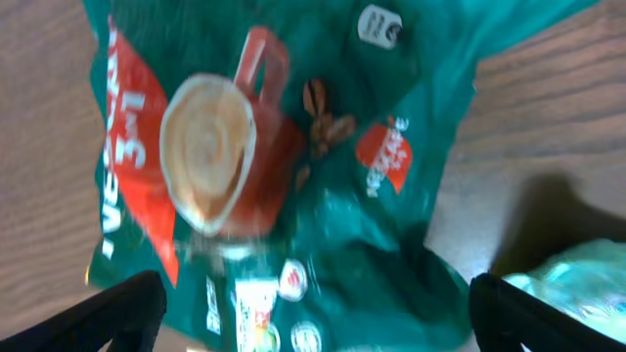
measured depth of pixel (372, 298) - 13.4 centimetres.
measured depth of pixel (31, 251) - 23.7 centimetres.
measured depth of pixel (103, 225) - 16.2 centimetres.
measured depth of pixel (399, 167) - 14.5 centimetres.
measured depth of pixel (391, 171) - 14.4 centimetres.
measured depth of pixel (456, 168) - 18.8 centimetres.
